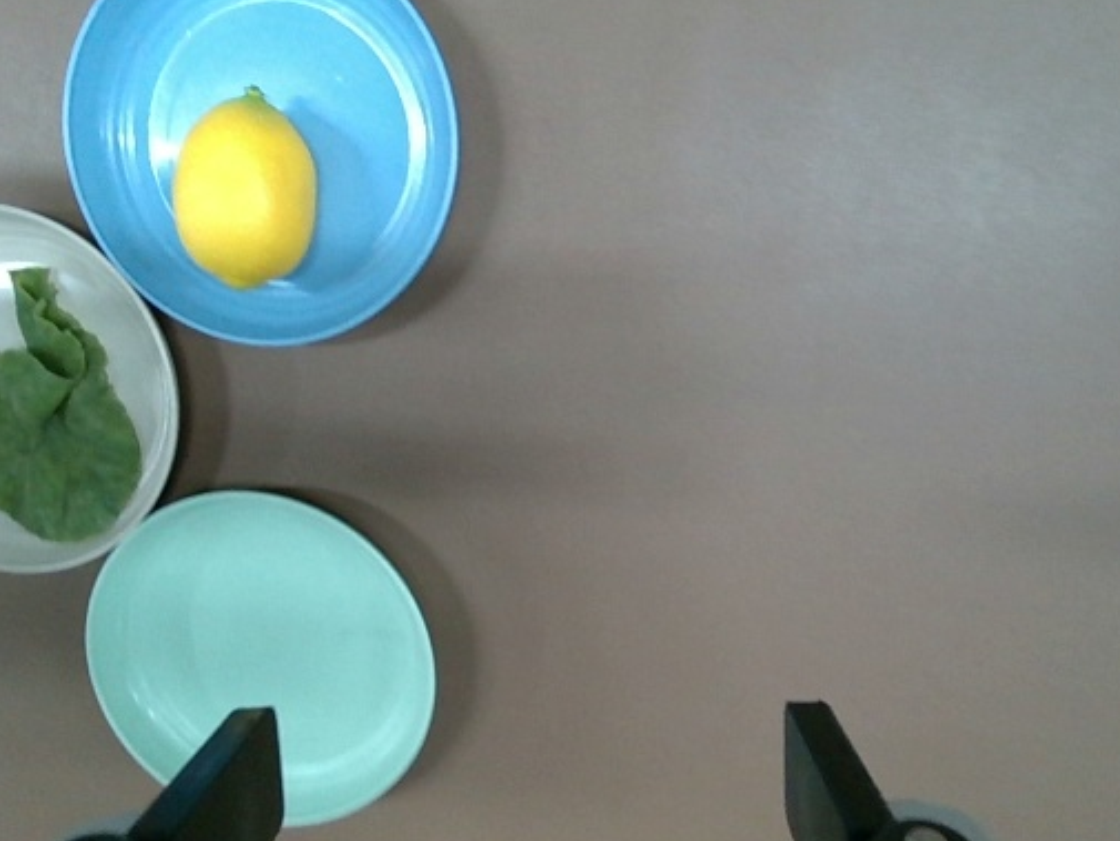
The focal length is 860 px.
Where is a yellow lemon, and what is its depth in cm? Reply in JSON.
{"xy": [245, 191], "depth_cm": 37.6}
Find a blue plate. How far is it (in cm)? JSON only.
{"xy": [364, 67], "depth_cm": 41.7}
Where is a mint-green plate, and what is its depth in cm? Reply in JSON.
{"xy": [253, 655], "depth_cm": 48.3}
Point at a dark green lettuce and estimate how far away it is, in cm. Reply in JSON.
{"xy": [45, 424], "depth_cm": 46.1}
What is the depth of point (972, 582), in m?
0.444
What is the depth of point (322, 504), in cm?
47.0
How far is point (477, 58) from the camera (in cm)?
41.7
